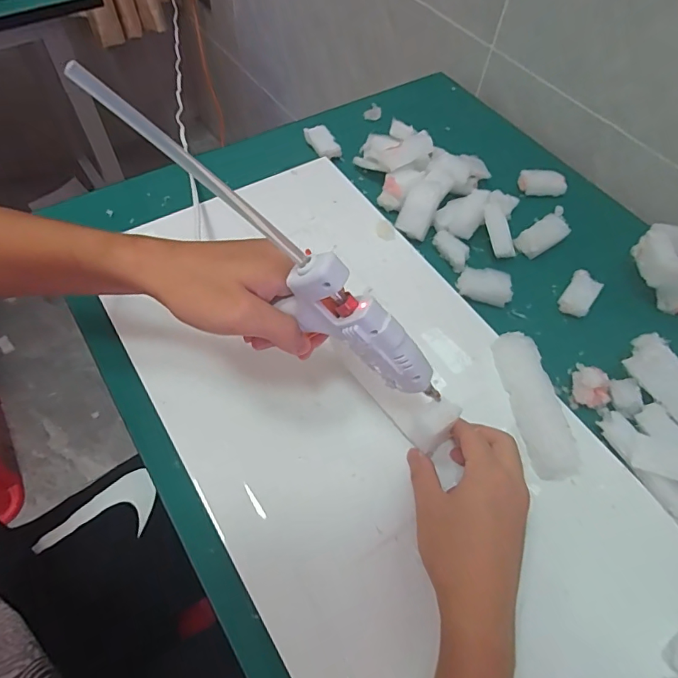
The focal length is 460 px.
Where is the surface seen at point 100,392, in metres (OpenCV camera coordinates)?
(-0.621, 0.140, 1.203)

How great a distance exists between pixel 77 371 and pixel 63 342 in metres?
0.104

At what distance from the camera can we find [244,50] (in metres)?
1.350

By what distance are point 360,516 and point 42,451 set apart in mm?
1067

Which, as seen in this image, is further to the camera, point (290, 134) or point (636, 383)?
point (290, 134)

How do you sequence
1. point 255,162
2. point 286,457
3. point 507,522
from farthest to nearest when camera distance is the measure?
point 255,162
point 286,457
point 507,522

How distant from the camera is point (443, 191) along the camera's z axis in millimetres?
500

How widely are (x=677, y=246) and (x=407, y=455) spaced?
34.9 cm

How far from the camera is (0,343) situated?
123.0cm

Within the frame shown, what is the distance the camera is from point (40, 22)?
0.759 meters

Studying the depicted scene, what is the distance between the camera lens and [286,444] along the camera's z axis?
1.238ft

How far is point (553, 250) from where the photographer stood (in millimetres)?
514

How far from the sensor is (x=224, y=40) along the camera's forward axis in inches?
55.58

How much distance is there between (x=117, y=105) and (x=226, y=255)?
3.87 inches

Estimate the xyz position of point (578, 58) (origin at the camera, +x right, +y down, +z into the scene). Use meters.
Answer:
(0.311, -0.363, 0.599)

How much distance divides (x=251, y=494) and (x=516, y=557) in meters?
0.192

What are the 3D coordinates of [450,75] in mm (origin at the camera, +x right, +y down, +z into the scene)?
(175, -415, 726)

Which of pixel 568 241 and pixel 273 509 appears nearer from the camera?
pixel 273 509

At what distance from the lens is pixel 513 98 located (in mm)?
670

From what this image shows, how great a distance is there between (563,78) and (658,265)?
1.051ft

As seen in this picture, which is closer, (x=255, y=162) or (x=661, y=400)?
(x=661, y=400)

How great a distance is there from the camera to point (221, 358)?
1.370 feet

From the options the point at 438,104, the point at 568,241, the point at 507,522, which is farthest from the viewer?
the point at 438,104
